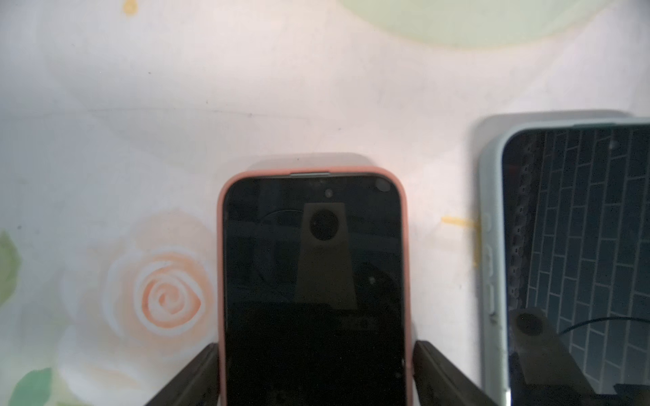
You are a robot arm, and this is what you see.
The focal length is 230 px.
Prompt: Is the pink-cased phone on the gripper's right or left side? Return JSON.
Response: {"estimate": "right"}

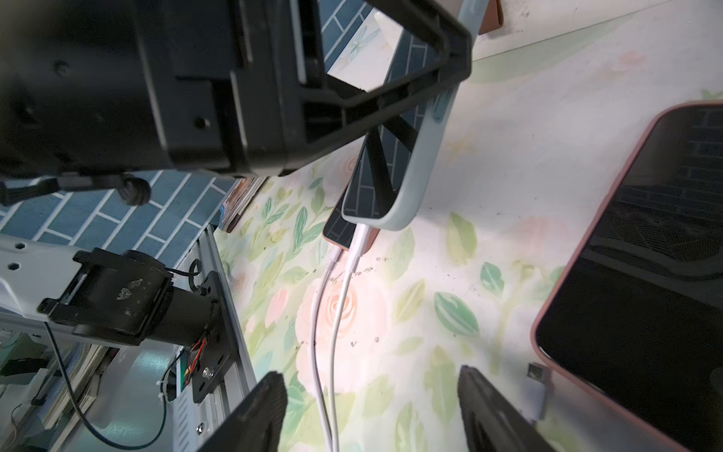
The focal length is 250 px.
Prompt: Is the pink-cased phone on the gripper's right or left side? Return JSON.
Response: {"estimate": "right"}

